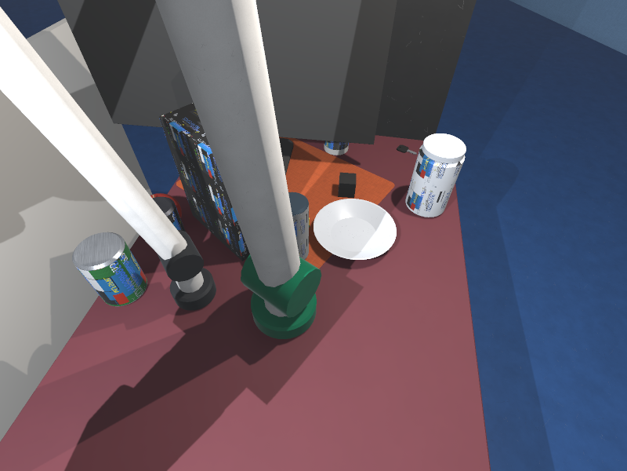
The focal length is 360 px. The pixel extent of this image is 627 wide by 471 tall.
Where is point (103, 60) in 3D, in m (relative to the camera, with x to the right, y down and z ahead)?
(-0.424, -0.352, 0.722)

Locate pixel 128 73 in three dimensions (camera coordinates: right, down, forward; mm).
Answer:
(-382, -333, 735)

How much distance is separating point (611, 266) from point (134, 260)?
177.9 centimetres

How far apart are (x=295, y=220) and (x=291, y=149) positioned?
36.0cm

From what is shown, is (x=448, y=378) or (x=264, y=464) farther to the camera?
(x=448, y=378)

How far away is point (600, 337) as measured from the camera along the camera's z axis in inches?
50.10

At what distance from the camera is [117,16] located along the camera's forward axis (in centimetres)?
65.5

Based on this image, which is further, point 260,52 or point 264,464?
point 264,464

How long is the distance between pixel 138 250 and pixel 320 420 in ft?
1.480

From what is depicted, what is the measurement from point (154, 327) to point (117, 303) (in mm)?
77

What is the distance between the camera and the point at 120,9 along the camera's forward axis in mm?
644

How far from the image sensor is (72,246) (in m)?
0.960

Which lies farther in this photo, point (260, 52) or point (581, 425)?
point (581, 425)

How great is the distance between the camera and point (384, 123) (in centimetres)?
120.8

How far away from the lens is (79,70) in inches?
35.46

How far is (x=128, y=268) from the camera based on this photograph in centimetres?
55.9

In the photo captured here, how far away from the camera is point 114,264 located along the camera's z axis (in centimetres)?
53.0
